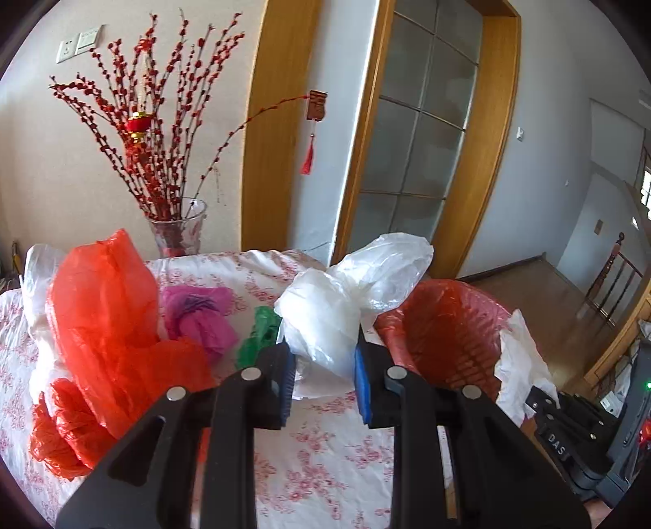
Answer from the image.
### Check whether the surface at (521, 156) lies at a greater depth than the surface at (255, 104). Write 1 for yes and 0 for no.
1

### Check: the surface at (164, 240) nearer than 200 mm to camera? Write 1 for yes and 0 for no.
0

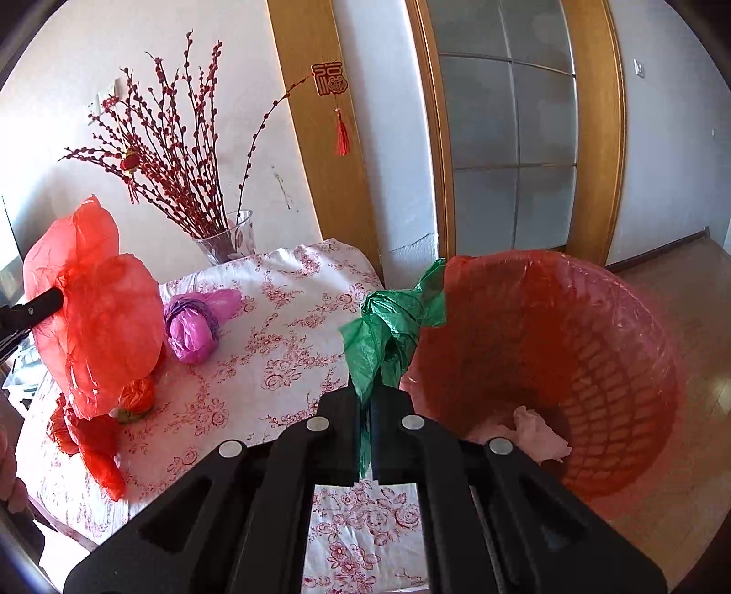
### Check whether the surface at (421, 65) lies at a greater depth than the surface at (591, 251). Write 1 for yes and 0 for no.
0

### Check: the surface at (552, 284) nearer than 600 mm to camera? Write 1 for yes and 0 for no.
1

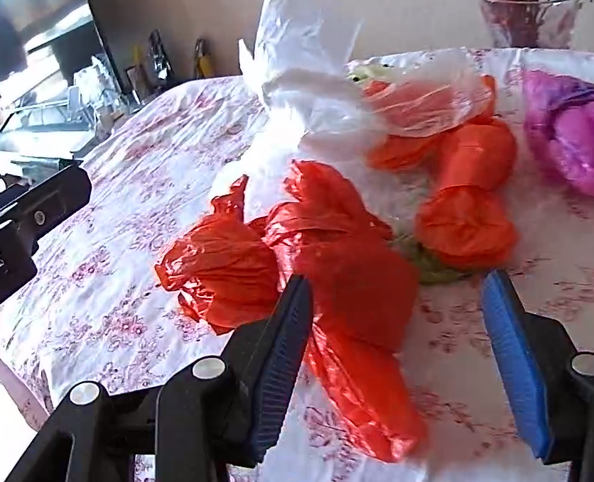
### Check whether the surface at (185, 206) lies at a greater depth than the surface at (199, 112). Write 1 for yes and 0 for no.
0

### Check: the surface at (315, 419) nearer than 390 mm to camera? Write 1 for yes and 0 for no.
1

